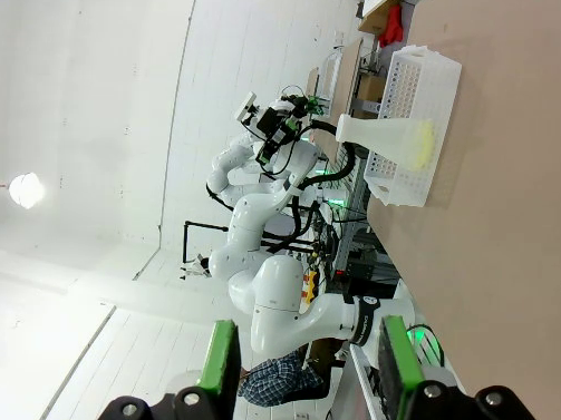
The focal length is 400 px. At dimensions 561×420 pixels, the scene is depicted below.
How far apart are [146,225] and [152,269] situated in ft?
1.996

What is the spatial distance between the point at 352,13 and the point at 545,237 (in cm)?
423.6

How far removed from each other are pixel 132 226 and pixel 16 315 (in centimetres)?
189.2

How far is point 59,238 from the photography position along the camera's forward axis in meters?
4.619

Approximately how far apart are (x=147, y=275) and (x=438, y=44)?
415.6 centimetres

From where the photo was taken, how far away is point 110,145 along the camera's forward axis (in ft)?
14.424

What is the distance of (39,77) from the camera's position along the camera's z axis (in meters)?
4.060

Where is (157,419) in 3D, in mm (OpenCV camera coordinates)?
(-36, 60, 102)

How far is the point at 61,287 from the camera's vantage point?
376.9 cm

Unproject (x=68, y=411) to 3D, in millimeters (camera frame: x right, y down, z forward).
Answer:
(-1597, 1475, 2462)

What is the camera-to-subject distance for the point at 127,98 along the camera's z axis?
13.818 ft

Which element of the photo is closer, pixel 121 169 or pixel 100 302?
pixel 100 302

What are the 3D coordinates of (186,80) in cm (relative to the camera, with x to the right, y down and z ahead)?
(-101.8, -140.9, 417.6)

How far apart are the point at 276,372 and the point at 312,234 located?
89.7 cm

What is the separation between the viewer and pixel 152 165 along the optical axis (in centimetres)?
450.6

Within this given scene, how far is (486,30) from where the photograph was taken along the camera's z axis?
0.536 m

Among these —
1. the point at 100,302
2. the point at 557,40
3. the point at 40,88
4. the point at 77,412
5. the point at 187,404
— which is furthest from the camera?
the point at 40,88

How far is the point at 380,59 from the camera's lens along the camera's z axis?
427.9cm

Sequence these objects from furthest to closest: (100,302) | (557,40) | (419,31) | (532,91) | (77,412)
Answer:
(100,302) → (77,412) → (419,31) → (532,91) → (557,40)

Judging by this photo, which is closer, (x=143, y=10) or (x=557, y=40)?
(x=557, y=40)

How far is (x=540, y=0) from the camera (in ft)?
1.295

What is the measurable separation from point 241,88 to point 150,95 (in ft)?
3.346

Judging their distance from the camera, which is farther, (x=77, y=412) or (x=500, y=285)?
(x=77, y=412)
